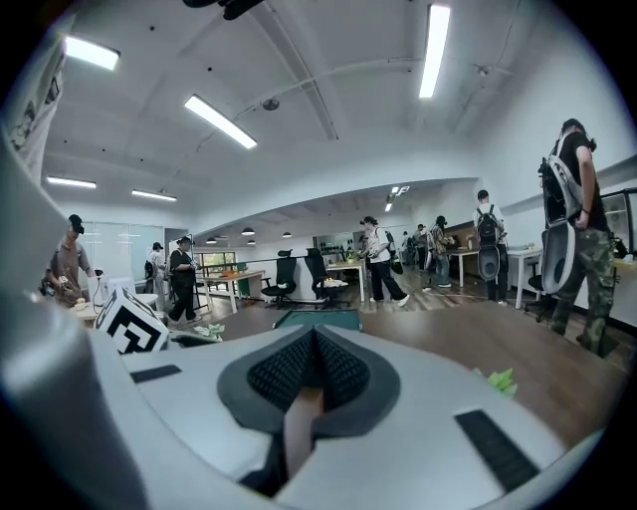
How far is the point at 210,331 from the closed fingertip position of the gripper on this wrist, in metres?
0.456

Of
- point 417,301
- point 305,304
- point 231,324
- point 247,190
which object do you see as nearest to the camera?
point 231,324

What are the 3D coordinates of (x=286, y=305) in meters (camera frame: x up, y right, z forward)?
(-1.077, -0.620, 2.945)

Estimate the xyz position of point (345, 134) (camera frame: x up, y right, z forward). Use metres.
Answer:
(2.455, 0.612, 2.647)

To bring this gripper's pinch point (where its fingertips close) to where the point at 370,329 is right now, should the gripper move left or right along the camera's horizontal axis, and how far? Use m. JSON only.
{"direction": "right", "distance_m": 0.188}

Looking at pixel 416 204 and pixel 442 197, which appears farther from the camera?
pixel 416 204

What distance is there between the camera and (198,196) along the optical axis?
4350mm

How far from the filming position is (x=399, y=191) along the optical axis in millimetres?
4289

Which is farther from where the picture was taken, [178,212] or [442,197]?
[178,212]

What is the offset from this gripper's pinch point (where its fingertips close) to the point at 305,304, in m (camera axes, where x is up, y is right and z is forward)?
(-0.997, -0.226, 2.847)

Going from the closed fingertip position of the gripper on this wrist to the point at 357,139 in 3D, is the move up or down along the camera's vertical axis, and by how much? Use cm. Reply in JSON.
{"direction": "up", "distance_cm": 233.4}

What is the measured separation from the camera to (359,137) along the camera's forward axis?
256.3 cm

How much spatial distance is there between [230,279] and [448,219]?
572.8 centimetres

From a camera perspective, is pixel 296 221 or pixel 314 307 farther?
pixel 296 221

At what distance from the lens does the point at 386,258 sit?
2.609m

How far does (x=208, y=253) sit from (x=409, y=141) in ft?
24.812

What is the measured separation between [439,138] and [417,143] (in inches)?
19.97

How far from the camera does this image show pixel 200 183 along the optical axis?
12.646 feet

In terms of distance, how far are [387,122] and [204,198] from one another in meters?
5.578

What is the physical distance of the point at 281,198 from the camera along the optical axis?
3205 mm

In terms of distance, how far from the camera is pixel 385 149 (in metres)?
2.422

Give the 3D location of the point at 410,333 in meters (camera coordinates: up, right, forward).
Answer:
(-0.246, 0.287, 0.384)

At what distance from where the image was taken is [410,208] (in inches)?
191.36

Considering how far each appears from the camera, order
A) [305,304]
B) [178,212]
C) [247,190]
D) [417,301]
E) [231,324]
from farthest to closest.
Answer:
[178,212] → [247,190] → [305,304] → [417,301] → [231,324]

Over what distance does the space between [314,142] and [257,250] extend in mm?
4921

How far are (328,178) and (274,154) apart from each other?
1.603m

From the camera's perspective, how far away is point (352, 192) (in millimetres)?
2780
